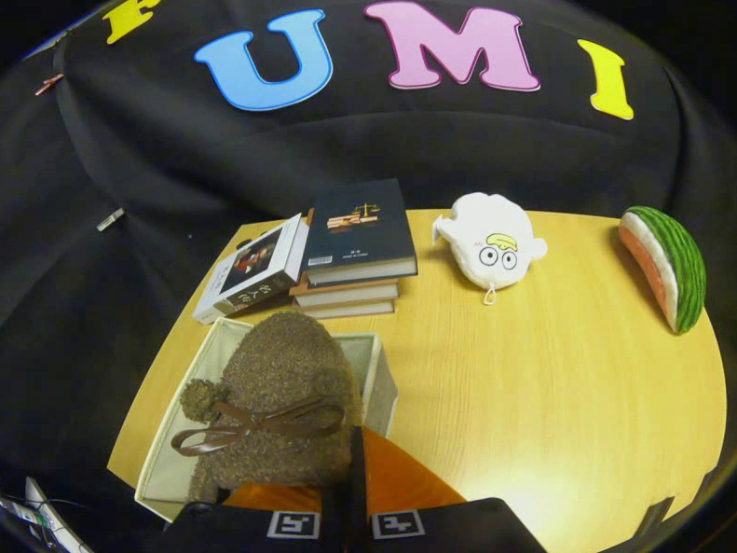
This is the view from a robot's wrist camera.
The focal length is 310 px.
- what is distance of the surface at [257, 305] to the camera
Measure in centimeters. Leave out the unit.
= 54.8
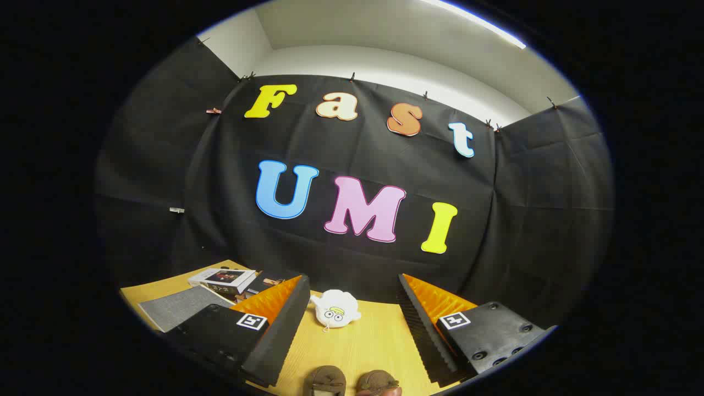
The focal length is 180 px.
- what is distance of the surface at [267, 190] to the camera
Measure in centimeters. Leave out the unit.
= 82.1
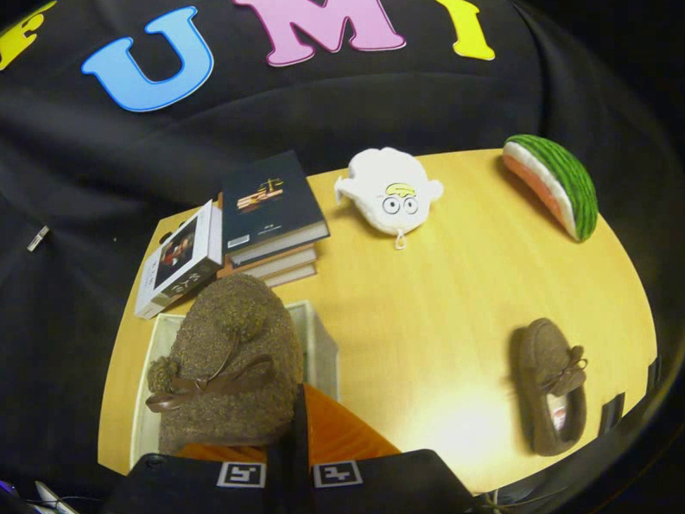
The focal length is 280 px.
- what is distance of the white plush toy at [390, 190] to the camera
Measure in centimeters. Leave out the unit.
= 45.1
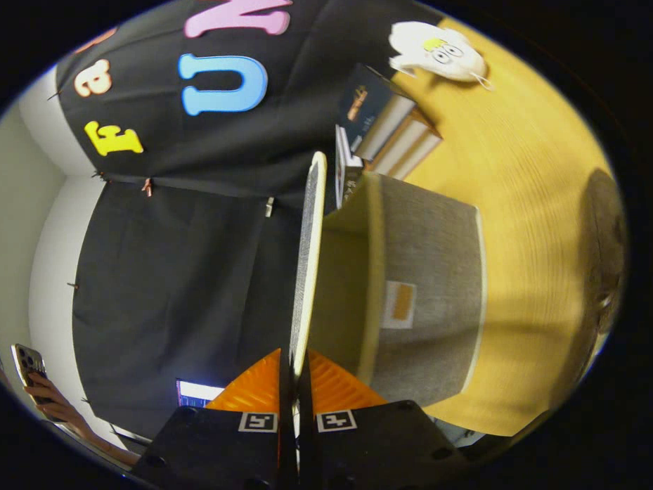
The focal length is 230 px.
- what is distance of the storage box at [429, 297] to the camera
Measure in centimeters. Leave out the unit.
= 17.4
